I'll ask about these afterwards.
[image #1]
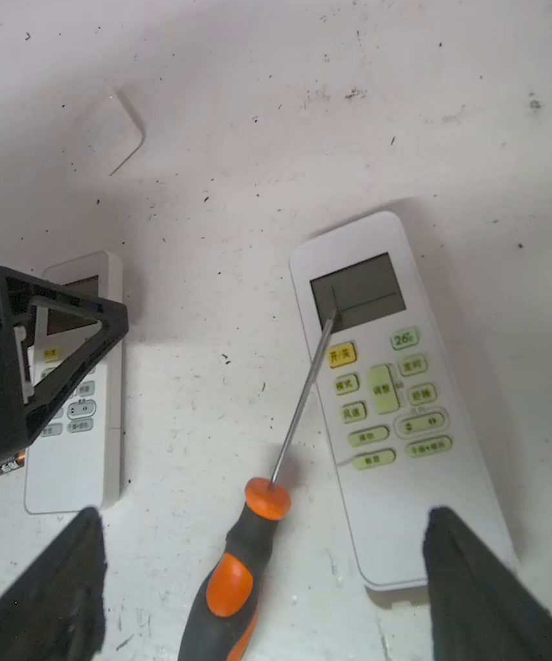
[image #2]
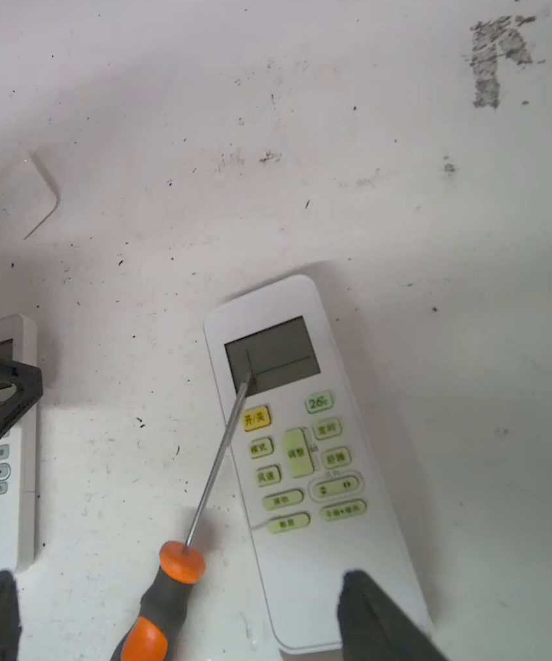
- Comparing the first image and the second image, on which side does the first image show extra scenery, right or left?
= left
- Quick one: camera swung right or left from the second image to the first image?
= left
